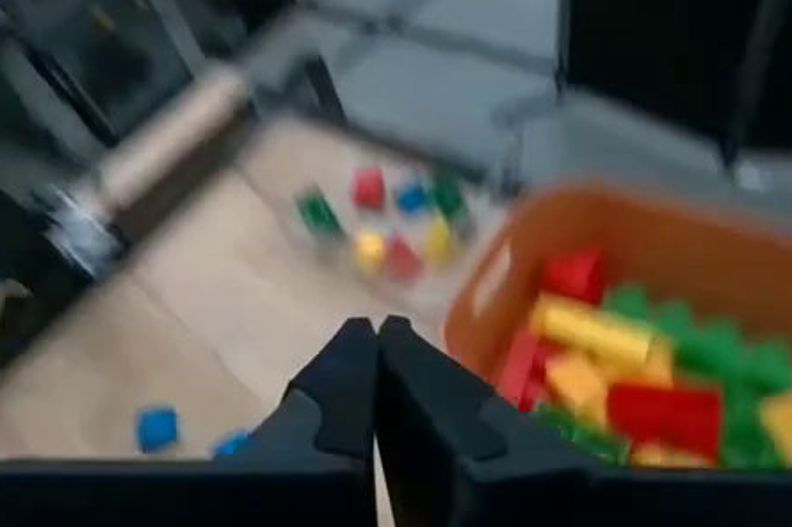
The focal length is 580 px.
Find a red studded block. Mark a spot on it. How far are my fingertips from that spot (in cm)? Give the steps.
Where the fingertips would meet: at (377, 334), depth ≈ 10.9 cm
Red studded block: at (573, 269), depth ≈ 44.5 cm
Ahead = object depth - fingertip depth = 44.5 - 10.9 = 33.6 cm
Right of the fingertips ≈ 18.6 cm
Down from the fingertips ≈ 0.7 cm
Total distance = √(ahead² + right² + down²) = √(33.6² + 18.6² + 0.7²) = 38.4 cm
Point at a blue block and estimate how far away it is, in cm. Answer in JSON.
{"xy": [159, 431], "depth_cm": 51.6}
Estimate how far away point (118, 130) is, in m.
2.403
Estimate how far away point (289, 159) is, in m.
0.725
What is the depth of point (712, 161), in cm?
149.2
